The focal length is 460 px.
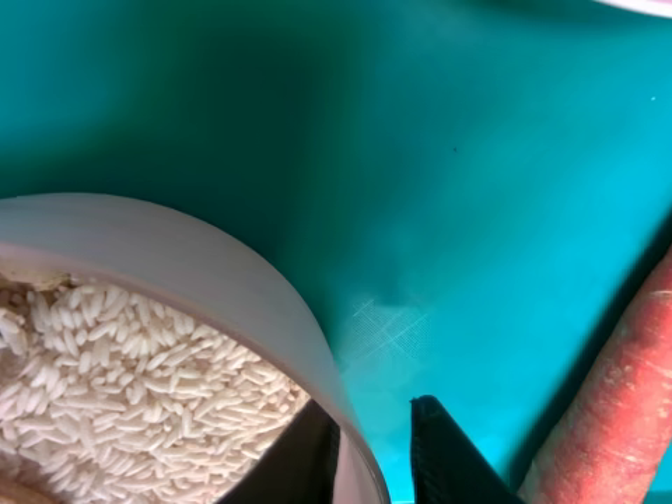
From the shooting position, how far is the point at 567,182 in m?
0.100

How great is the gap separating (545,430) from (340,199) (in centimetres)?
9.8

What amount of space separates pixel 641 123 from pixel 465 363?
0.239ft

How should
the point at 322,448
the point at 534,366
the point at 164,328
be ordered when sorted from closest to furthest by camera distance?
the point at 322,448, the point at 164,328, the point at 534,366

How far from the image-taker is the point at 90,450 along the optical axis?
4.04 inches

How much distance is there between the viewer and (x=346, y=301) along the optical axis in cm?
11.3

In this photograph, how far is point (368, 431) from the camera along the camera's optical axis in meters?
0.133

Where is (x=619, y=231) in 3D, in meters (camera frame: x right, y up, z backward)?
(0.070, 0.005, -0.106)

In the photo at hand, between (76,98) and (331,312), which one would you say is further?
(331,312)

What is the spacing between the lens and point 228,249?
9.8cm

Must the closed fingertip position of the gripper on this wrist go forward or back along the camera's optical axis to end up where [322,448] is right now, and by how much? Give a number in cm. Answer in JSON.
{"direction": "back", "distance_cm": 2.0}

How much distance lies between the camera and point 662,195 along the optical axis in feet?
0.333

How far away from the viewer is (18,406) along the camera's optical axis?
0.312 feet

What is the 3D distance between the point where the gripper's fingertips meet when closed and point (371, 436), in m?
0.044

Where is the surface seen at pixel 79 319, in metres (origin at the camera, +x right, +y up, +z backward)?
(-0.051, -0.014, -0.095)

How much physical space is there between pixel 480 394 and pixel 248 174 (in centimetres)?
8.8

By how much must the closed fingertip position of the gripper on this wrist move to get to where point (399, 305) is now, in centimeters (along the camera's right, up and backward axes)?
(0.9, 2.0, -1.9)

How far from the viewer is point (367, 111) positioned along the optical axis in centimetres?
9.3

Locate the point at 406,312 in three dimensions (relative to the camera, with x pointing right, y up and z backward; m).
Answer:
(0.018, -0.016, -0.115)

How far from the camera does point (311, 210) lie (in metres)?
0.103

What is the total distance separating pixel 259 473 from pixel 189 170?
63 millimetres

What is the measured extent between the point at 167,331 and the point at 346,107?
5.9 cm

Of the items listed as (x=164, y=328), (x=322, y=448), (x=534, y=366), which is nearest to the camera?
(x=322, y=448)

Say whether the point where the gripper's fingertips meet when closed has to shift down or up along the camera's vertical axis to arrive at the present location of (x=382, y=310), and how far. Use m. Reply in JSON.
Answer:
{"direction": "up", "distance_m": 0.019}

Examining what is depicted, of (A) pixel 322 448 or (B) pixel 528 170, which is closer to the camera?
(A) pixel 322 448

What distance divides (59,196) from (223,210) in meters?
0.032
